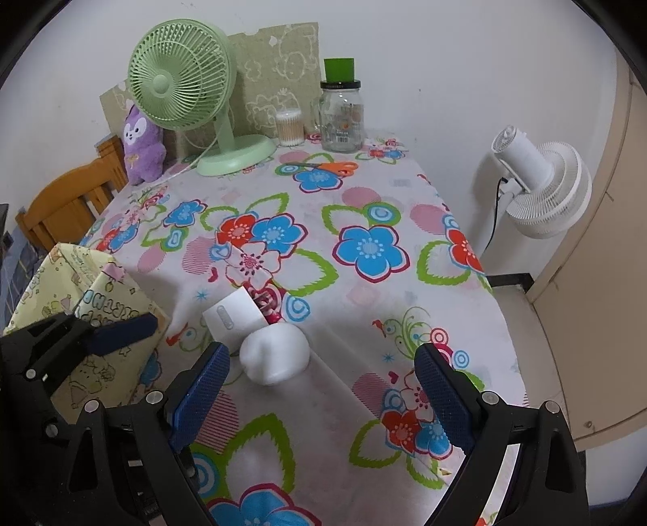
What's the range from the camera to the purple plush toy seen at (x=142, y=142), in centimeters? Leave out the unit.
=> 39.4
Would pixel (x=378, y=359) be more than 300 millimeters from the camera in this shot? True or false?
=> False.
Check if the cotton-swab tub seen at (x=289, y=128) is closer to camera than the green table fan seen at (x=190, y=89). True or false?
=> False.
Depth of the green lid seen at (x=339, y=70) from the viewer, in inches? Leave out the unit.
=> 12.1
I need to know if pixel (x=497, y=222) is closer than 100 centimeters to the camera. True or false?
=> True.
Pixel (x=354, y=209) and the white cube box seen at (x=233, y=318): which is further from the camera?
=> pixel (x=354, y=209)
